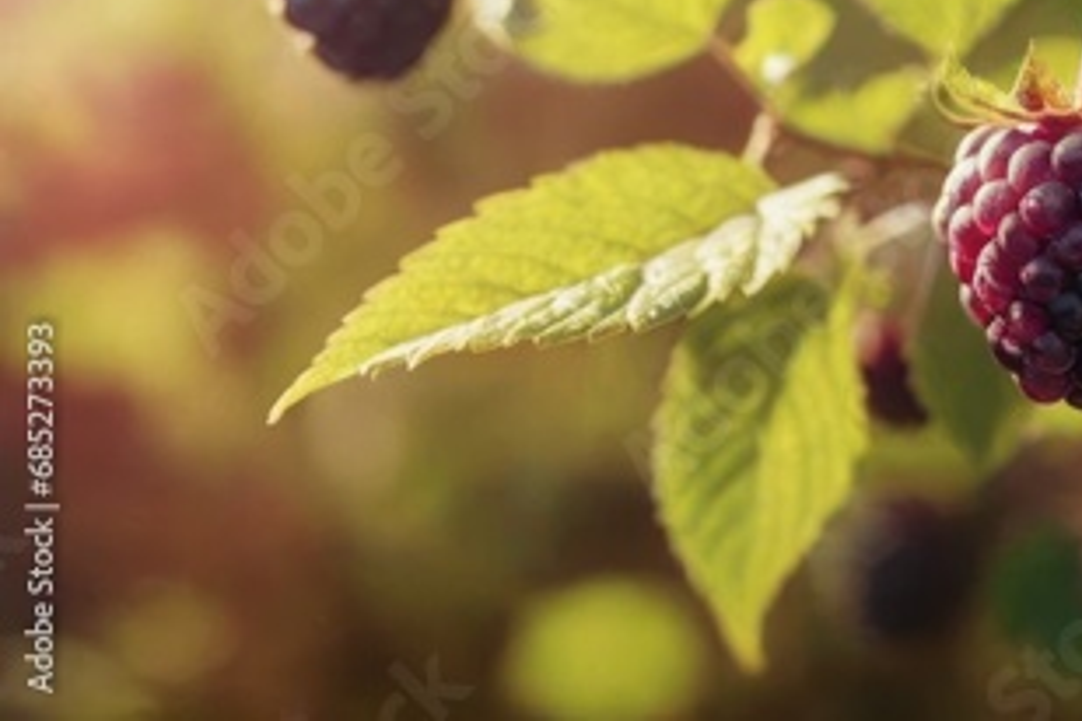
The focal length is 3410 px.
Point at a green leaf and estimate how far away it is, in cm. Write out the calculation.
Position in the image: (579, 264)
Endpoints: (278, 404), (838, 180)
Apparent span = √((838 - 278)² + (404 - 180)²) = 603 px
Real span ≈ 4.7 cm
Depth = focal length · real span / apparent span = 3410 · 4.7 / 603 = 26.6 cm
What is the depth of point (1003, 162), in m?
0.238
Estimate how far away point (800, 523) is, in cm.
31.2
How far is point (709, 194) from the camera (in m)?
0.285
